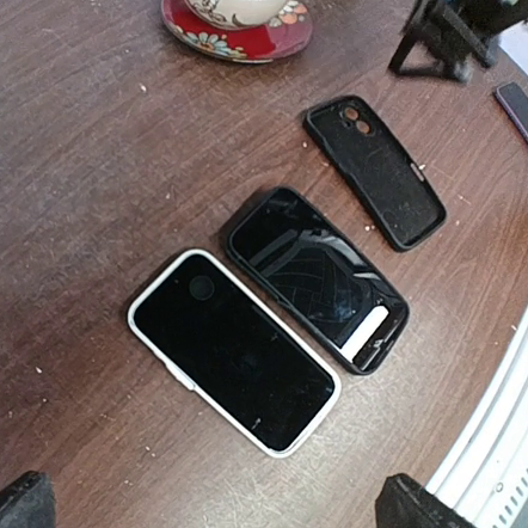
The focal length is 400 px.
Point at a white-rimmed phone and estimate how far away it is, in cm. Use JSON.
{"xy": [234, 350], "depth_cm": 27.2}
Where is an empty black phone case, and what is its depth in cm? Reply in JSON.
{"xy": [374, 171], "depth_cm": 33.0}
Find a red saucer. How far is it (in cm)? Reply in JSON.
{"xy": [238, 36], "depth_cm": 34.2}
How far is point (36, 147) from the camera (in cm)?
29.9
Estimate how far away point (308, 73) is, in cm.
35.2
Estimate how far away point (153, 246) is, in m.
0.293
